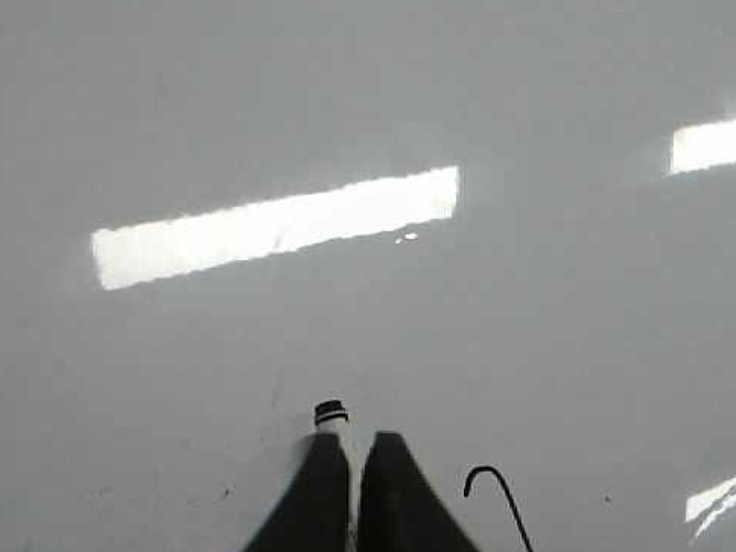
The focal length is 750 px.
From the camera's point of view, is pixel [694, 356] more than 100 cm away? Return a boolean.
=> False
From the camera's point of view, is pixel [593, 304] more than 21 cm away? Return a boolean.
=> True
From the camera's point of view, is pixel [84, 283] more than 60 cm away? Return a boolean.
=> False
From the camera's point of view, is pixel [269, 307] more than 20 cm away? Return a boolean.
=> True
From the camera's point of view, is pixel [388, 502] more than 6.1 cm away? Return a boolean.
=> True
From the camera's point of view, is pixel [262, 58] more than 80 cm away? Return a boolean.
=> False
